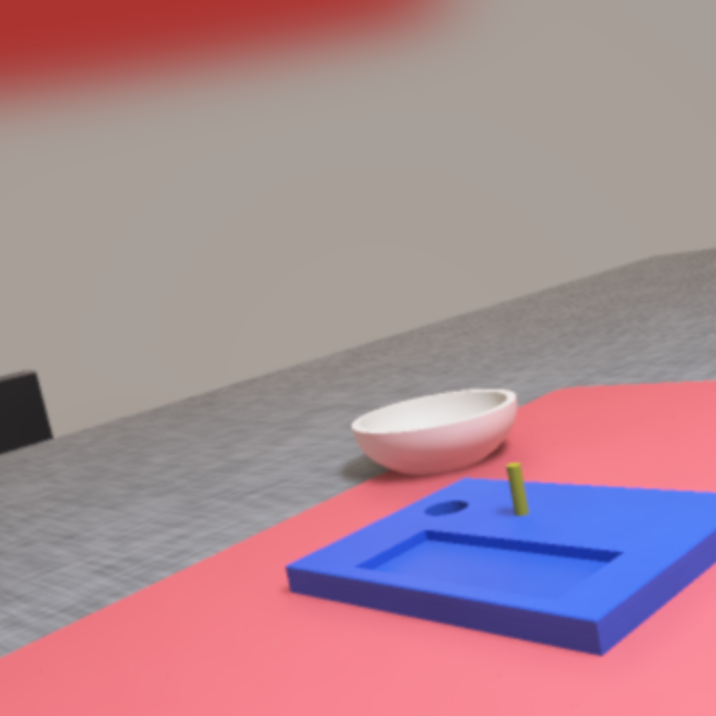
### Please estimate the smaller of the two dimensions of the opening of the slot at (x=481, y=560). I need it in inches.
1.4

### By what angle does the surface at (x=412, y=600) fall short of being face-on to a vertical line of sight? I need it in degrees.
89

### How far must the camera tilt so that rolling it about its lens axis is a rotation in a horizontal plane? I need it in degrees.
83

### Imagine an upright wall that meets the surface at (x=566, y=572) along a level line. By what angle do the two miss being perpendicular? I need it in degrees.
1

